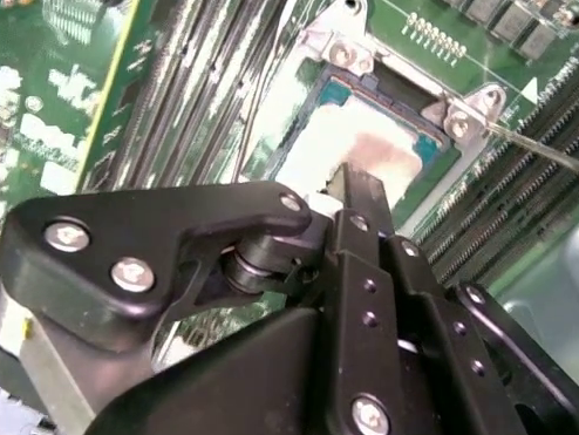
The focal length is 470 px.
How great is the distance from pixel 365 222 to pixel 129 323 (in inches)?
2.93

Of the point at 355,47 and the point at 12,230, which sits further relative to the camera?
the point at 355,47

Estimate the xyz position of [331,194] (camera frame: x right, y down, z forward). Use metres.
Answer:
(0.014, -0.008, 0.157)

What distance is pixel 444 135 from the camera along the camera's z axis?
0.524ft

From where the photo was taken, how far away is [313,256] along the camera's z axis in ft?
0.381

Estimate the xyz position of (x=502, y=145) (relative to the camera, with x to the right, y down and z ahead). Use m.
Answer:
(0.077, -0.026, 0.163)

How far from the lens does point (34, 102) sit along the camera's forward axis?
17.7 centimetres

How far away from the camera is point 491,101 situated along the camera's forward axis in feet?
0.511

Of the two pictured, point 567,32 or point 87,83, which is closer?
point 567,32

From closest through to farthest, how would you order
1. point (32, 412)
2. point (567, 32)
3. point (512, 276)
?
point (567, 32), point (512, 276), point (32, 412)

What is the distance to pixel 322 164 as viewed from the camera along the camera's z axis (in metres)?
0.168

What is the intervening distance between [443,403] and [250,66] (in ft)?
0.398

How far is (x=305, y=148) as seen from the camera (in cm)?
16.5

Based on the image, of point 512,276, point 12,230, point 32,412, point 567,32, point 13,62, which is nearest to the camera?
point 12,230

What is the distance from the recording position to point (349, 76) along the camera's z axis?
15.3cm

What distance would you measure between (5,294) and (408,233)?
145 millimetres

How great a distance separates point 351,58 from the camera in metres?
0.148

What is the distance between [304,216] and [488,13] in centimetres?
8.4

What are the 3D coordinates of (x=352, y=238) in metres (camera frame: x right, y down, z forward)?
(0.016, 0.005, 0.114)

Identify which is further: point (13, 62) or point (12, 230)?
point (13, 62)

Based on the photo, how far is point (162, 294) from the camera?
0.244 feet

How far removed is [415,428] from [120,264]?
2.15 inches

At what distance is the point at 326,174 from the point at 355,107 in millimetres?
28
